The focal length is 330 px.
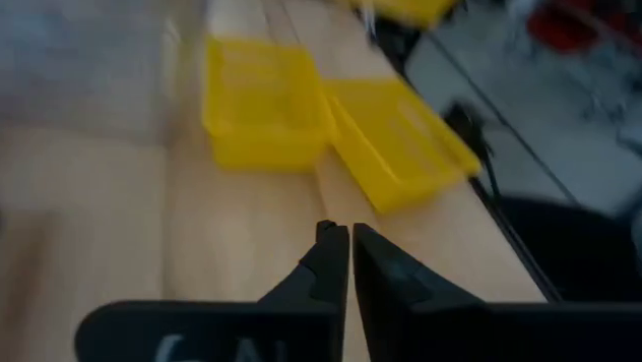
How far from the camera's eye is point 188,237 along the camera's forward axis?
25.5 cm

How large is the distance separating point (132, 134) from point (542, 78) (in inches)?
130.41

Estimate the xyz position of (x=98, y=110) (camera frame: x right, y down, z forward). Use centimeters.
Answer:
(-21.0, -6.6, 31.0)

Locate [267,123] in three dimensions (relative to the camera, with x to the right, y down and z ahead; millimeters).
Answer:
(-59, -64, 367)

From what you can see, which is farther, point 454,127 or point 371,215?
point 454,127

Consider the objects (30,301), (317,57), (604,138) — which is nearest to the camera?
(30,301)

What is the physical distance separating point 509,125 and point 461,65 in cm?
101.9

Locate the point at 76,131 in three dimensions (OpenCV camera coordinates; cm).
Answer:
(-21.4, -4.3, 28.7)

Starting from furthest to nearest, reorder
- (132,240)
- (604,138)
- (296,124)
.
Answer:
(604,138) > (296,124) > (132,240)

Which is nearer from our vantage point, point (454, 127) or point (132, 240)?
point (132, 240)

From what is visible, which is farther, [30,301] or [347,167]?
[347,167]

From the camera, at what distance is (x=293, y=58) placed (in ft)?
1.262

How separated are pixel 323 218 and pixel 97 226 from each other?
180 mm

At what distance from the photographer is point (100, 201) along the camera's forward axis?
0.252 metres

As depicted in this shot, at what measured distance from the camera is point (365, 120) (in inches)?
16.78

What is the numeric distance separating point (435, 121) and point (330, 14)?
37.2cm

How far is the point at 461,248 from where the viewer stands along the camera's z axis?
346mm

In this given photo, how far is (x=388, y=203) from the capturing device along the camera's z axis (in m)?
0.325

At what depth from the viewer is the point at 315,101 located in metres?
0.342

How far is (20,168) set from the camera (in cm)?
25.1

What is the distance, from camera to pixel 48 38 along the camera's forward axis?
355 millimetres

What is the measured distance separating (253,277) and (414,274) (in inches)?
7.97

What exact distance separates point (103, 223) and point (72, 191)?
0.126 ft
